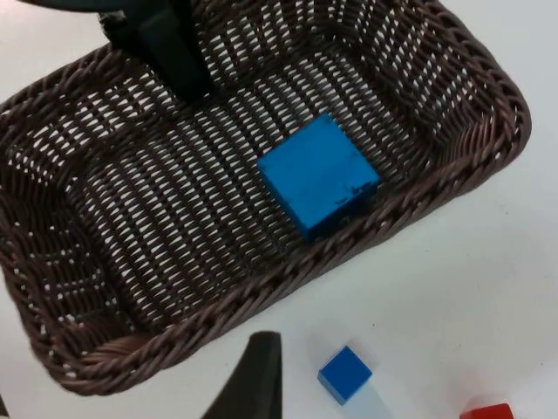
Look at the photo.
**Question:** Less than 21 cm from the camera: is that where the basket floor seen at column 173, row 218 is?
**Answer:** No

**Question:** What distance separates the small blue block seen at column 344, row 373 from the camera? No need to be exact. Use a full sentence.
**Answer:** Seen from the camera, the small blue block seen at column 344, row 373 lies at a depth of 39 cm.

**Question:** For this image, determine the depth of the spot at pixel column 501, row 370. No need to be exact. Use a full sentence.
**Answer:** The depth of the spot at pixel column 501, row 370 is 42 cm.

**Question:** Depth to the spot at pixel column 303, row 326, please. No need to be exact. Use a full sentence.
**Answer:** In this image, the depth of the spot at pixel column 303, row 326 is roughly 44 cm.

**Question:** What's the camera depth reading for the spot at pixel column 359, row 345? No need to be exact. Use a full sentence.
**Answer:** The distance between the camera and the spot at pixel column 359, row 345 comes out to 43 cm.

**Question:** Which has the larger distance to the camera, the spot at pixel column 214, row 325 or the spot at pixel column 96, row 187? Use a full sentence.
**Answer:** Given the spot at pixel column 214, row 325 and the spot at pixel column 96, row 187, the farther one from the lens is the spot at pixel column 96, row 187.

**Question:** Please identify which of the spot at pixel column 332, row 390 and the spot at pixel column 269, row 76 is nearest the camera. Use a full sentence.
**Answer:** Comparing the spot at pixel column 332, row 390 and the spot at pixel column 269, row 76, the smaller distance from the camera belongs to the spot at pixel column 332, row 390.

